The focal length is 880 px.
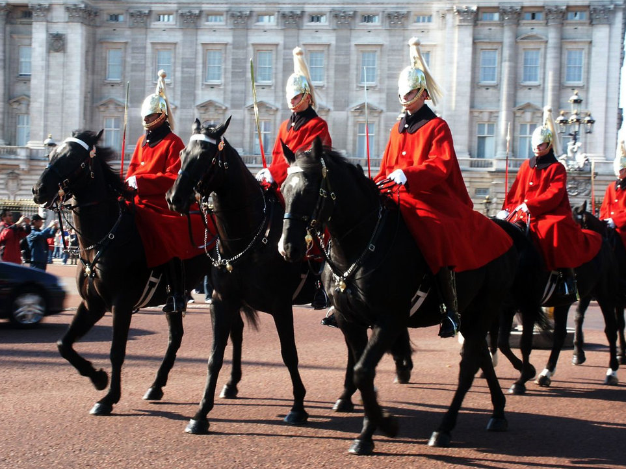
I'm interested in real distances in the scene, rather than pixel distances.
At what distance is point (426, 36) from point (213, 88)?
42.6 feet

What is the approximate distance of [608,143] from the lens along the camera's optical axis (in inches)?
1928

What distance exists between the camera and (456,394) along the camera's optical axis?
6.72m

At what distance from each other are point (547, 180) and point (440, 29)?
43.2m

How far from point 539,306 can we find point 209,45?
4592 centimetres

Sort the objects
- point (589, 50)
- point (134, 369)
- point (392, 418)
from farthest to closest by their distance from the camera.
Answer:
point (589, 50) > point (134, 369) > point (392, 418)

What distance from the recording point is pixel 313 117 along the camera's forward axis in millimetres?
8270

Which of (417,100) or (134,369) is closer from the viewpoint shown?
(417,100)

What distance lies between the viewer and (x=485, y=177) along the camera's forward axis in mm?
49991

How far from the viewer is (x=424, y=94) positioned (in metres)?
7.09

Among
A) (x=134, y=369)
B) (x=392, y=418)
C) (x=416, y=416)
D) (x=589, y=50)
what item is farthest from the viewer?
(x=589, y=50)

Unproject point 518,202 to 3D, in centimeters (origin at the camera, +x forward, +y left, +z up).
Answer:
(997, -234, 37)

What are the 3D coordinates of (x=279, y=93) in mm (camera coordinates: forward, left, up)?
(52401, 2025, 8431)

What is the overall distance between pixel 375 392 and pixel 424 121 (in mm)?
2267

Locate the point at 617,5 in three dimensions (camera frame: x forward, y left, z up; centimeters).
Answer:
(4935, -1713, 1290)

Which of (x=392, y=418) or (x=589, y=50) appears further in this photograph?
(x=589, y=50)

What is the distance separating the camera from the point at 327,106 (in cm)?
5164

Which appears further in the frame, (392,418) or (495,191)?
(495,191)

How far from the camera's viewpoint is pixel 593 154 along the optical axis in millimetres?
48242

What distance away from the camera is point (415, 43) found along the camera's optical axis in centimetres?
798

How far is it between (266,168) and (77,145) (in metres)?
1.62

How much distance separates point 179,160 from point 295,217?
3.05m

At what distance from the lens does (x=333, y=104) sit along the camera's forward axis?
51.8 meters
